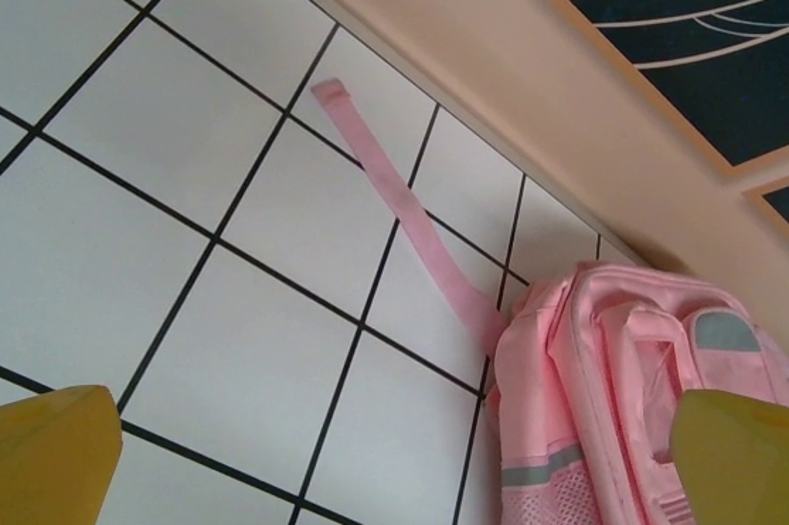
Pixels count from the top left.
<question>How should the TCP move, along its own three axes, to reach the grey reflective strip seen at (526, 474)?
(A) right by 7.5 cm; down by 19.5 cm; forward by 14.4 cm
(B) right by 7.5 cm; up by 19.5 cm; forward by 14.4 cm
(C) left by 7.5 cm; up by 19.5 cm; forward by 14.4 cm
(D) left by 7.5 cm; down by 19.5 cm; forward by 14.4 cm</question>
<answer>A</answer>
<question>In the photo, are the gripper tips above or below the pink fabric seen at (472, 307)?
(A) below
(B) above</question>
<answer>A</answer>
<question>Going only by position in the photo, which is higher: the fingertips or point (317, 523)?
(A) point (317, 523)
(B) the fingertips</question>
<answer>B</answer>
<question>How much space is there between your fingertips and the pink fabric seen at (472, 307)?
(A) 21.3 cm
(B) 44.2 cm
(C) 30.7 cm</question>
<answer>C</answer>
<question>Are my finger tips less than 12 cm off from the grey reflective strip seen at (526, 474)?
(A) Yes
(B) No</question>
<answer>B</answer>
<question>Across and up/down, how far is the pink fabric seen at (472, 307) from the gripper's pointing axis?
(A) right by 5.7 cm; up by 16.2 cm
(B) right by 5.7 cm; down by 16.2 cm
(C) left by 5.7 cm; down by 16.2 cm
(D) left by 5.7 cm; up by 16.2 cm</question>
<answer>B</answer>
